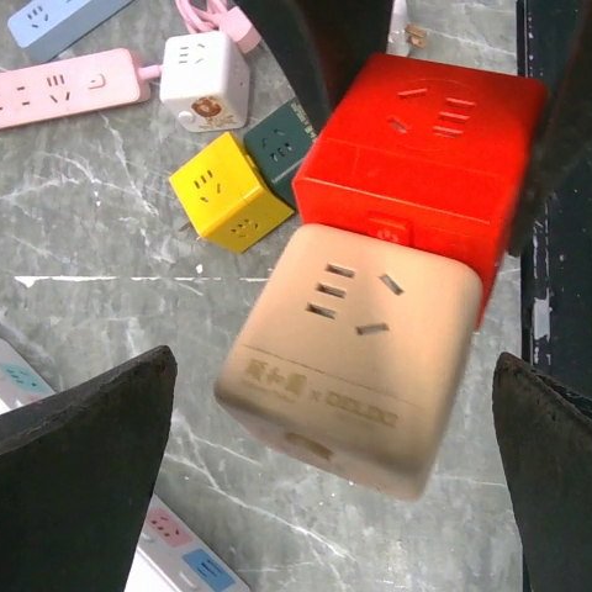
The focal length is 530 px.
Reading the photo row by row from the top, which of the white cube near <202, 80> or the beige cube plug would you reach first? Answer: the white cube
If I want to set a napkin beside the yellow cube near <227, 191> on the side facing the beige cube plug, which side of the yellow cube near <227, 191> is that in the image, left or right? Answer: right
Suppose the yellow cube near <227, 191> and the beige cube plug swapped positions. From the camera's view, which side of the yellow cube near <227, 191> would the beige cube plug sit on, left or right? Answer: left
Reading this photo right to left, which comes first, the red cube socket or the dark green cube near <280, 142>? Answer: the red cube socket
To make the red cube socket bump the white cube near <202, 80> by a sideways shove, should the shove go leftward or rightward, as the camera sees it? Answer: leftward
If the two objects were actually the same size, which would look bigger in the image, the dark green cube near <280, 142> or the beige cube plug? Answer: the beige cube plug
